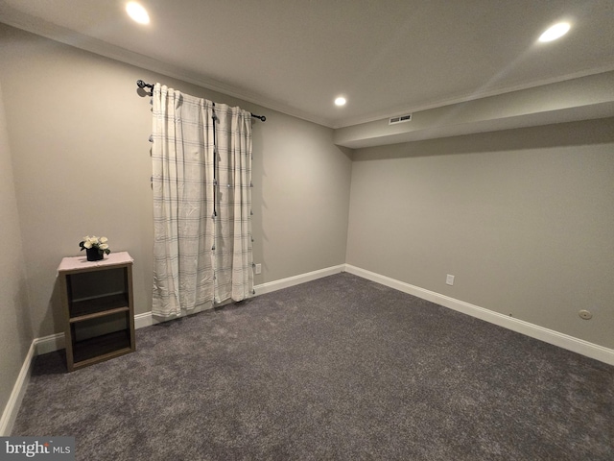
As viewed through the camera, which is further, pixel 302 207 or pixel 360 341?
pixel 302 207

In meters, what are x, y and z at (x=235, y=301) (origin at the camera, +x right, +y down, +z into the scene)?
(-0.86, 0.85, 2.79)

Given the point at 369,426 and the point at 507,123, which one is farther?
the point at 507,123

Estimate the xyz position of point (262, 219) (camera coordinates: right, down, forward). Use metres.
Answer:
(-0.58, -0.14, 3.02)

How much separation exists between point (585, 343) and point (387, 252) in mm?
2106

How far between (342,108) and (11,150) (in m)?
2.97

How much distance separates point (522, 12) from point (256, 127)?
7.65ft

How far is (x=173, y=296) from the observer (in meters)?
2.29

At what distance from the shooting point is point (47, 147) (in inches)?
68.2

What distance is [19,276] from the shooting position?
161 cm

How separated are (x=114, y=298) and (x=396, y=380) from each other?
2.38m

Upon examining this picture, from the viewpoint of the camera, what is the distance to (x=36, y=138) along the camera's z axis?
1.70m

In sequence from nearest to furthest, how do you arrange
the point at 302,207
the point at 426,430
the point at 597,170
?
1. the point at 426,430
2. the point at 597,170
3. the point at 302,207

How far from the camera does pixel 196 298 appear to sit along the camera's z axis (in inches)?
98.5

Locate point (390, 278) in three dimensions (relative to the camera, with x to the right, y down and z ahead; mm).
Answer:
(1296, 733, 3596)

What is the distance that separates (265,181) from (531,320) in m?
3.31

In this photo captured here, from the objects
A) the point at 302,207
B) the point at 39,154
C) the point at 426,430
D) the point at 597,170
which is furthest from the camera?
the point at 302,207

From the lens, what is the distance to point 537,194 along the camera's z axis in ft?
7.71

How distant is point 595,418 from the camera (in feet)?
4.91

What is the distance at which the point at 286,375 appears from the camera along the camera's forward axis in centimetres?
174

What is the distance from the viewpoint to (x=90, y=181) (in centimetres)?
190

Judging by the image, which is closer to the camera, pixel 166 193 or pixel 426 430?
pixel 426 430

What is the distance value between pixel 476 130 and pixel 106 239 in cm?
379
